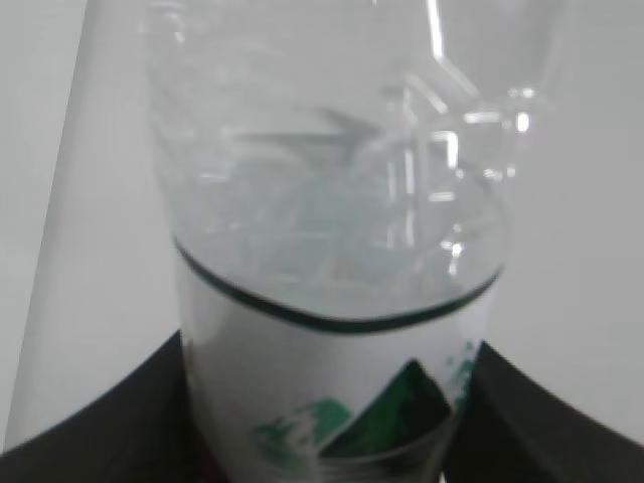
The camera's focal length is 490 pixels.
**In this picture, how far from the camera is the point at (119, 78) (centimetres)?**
45.4 centimetres.

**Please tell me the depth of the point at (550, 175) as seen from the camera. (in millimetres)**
378 millimetres.

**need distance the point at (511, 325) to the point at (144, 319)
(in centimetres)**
30.0 centimetres.

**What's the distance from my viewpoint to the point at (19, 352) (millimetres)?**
432 millimetres.

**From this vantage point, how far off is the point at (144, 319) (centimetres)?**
42.9 centimetres.

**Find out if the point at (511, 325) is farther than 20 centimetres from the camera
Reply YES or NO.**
YES.

